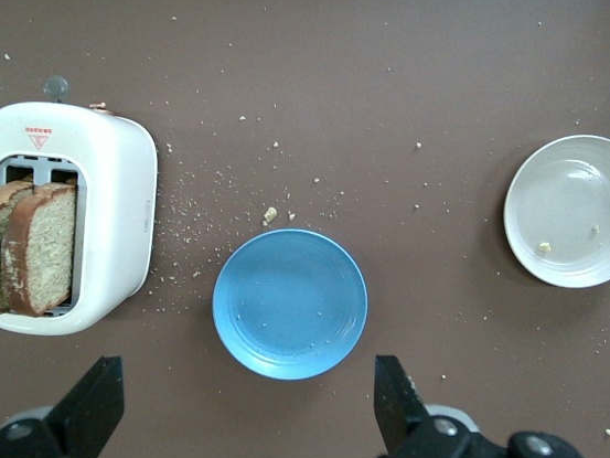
in-plane offset from the tool axis to the bread at (x=36, y=247): left by 185 millimetres; up by 10 millimetres
in-plane offset from the tool axis to the toaster at (x=54, y=142): left by 193 millimetres; up by 97 millimetres
the blue plate at (x=289, y=300) side relative to gripper (left/right): right
fingers to the blue plate at (x=289, y=300) forward along the tool axis: 393 millimetres
